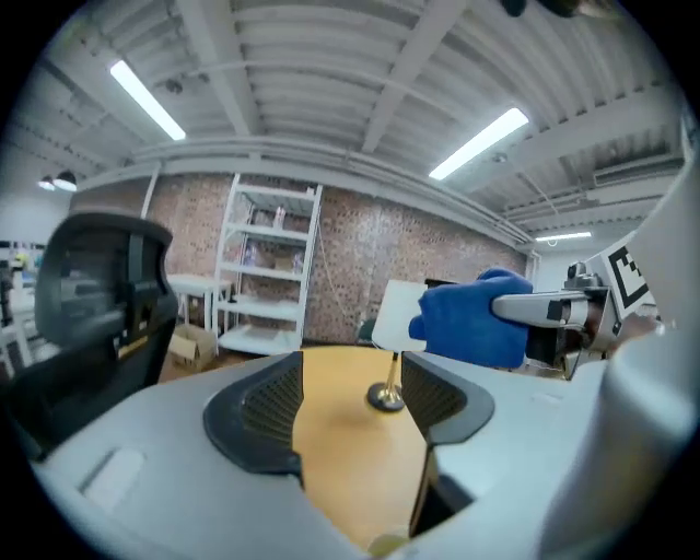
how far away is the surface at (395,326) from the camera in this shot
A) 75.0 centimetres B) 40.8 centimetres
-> B)
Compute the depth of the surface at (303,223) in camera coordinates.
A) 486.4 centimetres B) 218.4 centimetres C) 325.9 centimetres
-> B)
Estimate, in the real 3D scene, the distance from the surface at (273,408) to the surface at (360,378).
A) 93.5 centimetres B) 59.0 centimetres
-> B)
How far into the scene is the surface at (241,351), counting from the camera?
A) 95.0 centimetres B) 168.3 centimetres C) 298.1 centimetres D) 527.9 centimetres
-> B)
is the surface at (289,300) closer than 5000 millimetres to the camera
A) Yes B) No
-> A)
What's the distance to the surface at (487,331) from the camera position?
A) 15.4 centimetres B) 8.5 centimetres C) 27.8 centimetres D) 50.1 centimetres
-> A)
